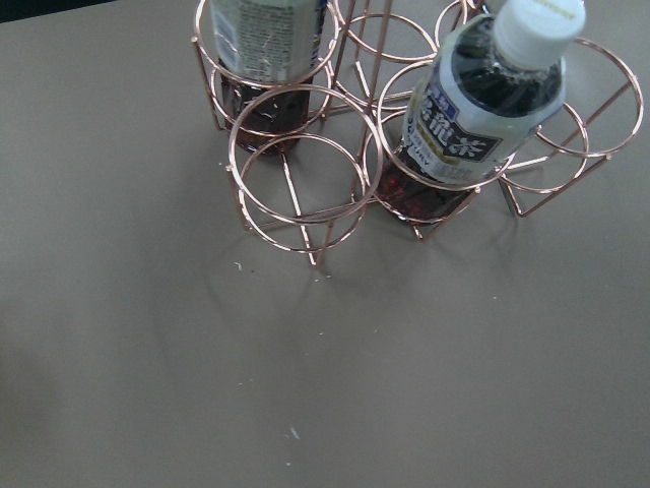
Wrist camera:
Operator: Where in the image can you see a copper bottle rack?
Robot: 405,153
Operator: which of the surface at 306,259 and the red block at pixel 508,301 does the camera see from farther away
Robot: not found
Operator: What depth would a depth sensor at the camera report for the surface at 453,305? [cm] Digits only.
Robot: 36.9
